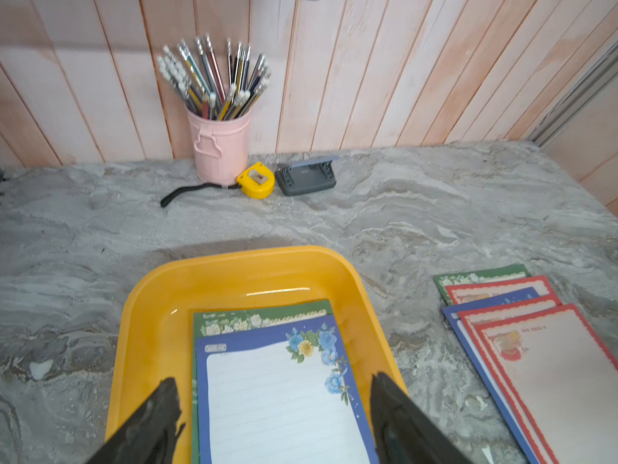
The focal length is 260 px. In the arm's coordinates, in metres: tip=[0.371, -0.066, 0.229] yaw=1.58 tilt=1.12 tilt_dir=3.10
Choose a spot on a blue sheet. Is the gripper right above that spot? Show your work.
Blue sheet: pixel (280, 393)
Where the gripper would land: (254, 423)
Gap right in the image ~ 0.027 m
Gap up in the image ~ 0.025 m
Image right, in the arm's axes = (cos(yaw), sin(yaw)) = (cos(1.58), sin(1.58)) = (-0.009, 1.000)
Image up, in the arm's axes = (-sin(yaw), cos(yaw)) = (-1.000, -0.009)
Move = gap right * image right + gap up * image up = 0.027 * (-0.009, 1.000) + 0.025 * (-1.000, -0.009) = (-0.025, 0.027) m
Target = tip + move = (0.371, -0.066) + (-0.025, 0.027) = (0.346, -0.039) m
Distance to move = sqrt((-0.025)**2 + 0.027**2) = 0.037 m
Lined up (within 0.02 m)? 0.037 >= 0.02, so no
